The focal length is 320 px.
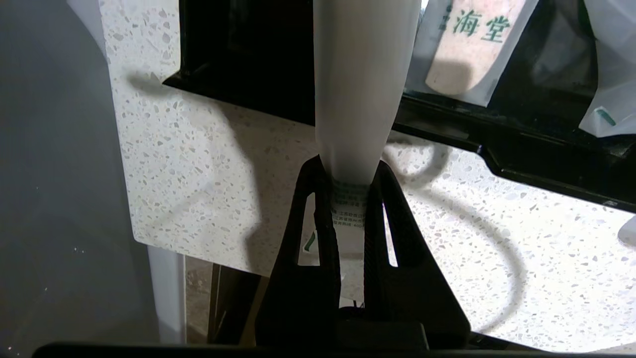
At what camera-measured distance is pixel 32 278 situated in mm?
1191

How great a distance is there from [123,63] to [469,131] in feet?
0.596

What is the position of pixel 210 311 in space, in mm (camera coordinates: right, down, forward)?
(-276, 335, 824)

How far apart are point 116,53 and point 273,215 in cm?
13.3

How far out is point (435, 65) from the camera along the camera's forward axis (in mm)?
137

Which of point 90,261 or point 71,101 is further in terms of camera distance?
point 90,261

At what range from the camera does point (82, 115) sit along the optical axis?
88.7 centimetres

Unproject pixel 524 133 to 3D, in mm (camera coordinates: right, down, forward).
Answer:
(96, -22, 149)

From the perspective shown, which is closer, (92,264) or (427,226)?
(427,226)

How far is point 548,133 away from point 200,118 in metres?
0.182

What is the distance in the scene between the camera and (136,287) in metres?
1.304

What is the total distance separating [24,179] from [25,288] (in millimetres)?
429

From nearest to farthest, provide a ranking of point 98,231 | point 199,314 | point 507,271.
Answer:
point 507,271
point 199,314
point 98,231

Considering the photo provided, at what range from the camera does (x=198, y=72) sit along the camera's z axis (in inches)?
5.06

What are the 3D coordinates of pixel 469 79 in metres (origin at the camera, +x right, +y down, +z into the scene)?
(0.065, -0.043, 0.138)

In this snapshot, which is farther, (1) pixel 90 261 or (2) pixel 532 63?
(1) pixel 90 261

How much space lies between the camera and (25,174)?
1021mm

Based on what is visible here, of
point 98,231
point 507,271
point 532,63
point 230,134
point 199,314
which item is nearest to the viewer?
point 532,63

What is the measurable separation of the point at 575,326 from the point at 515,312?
50 millimetres

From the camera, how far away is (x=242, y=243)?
0.252 m

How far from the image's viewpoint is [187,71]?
0.123 meters

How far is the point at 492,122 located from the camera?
0.148m

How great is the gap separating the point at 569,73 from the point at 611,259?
15.3 centimetres
